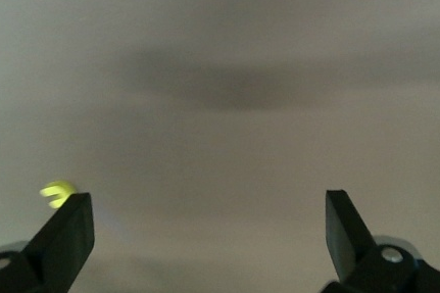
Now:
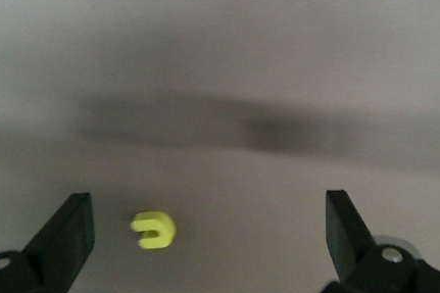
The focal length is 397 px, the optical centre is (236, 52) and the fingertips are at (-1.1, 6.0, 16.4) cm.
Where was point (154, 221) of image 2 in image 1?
[56, 187]
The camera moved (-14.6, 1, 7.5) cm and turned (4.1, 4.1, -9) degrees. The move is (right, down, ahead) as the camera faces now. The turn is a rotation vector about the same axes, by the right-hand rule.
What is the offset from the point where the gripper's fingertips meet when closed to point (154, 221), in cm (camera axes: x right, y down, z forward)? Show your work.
Match in image 1: (56, 187)
Lens distortion: small
Without the rotation = (56, 187) rotated by (-4.1, -4.1, 9) degrees = (-7, 191)
Disparity in x = -7 − 154 = -161 px
Pixels from centre = -7 − 236 = -243 px
Depth = (focal length × move right − pixels from centre × move ahead) / disparity = (397 × (-14.6) − (-243) × 7.5) / (-161) = (-5796.2 − (-1822.5)) / (-161) = -3973.7 / (-161) = 24.7 cm
Right of the camera = (x − centre x) × depth / focal length = (154 − 236) × 24.7 / 397 = -5.1 cm
Down from the camera = (y − centre y) × depth / focal length = (221 − 52) × 24.7 / 397 = 10.5 cm
From the fingertips = (right, down, depth) − fingertips = (-5.1, 10.5, 24.7) − (-1.1, 6.0, 16.4) = (-4.0, 4.5, 8.3) cm
Would closing now pinch that exact spot? no
